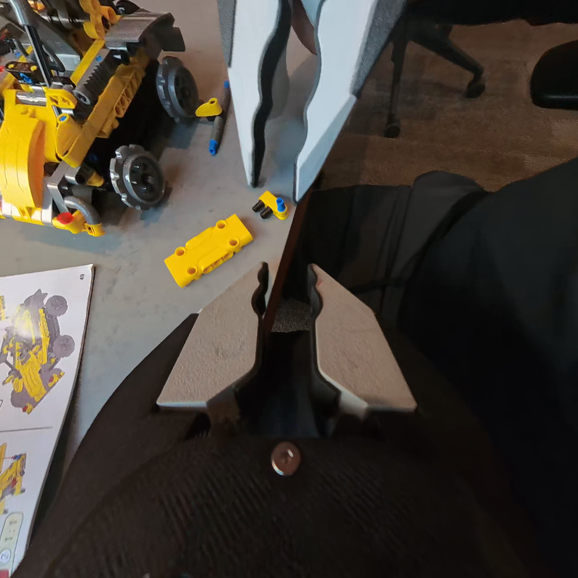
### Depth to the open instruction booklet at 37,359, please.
I'd estimate 154 millimeters.

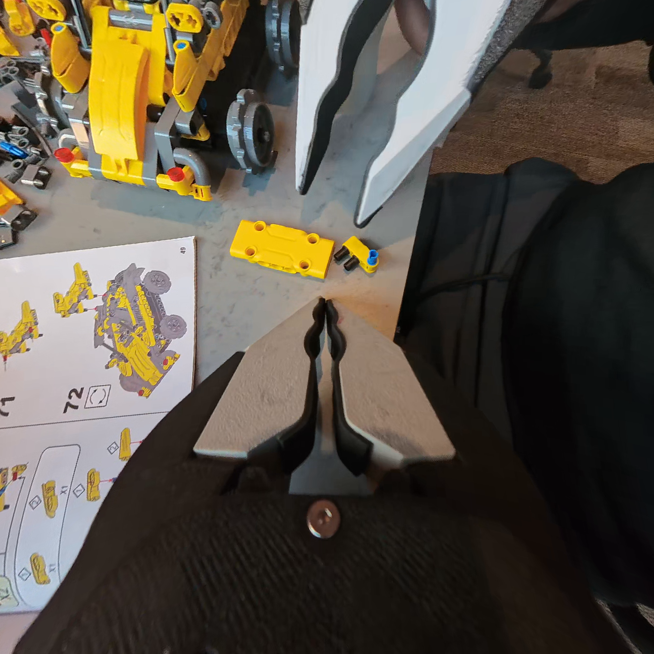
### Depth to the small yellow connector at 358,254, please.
I'd estimate 153 millimeters.

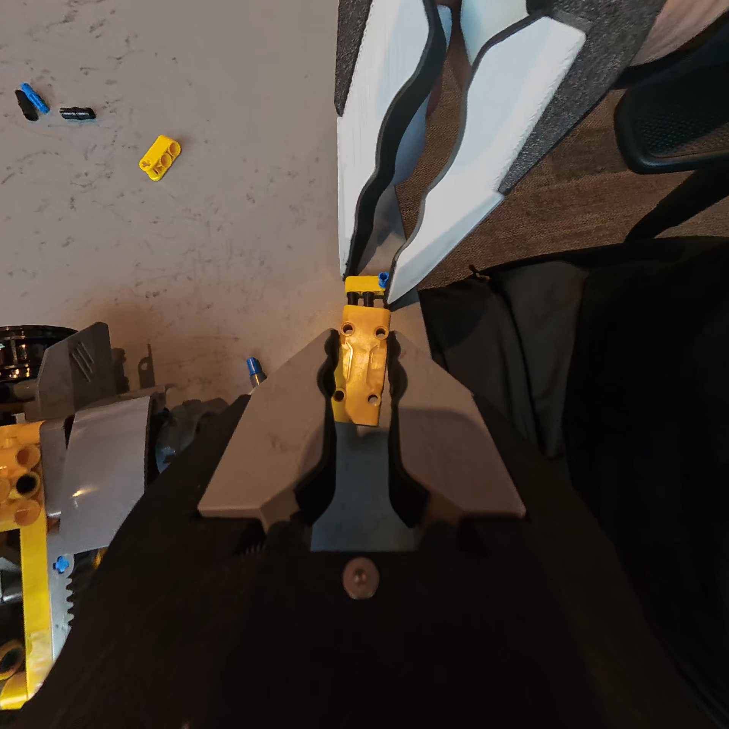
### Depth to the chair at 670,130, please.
I'd estimate 215 millimeters.

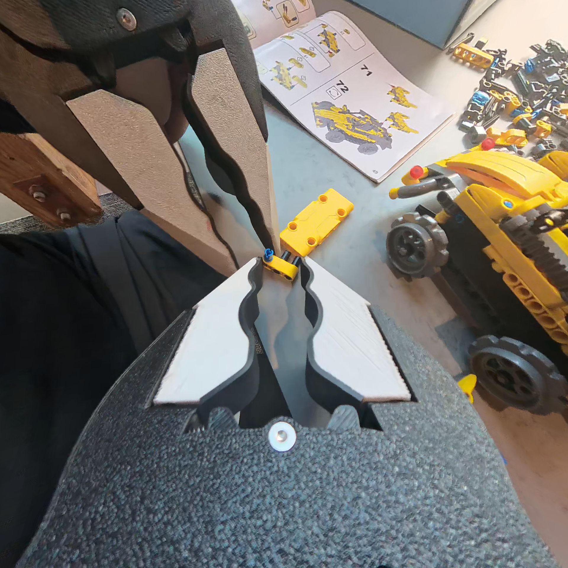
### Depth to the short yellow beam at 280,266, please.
I'd estimate 147 millimeters.

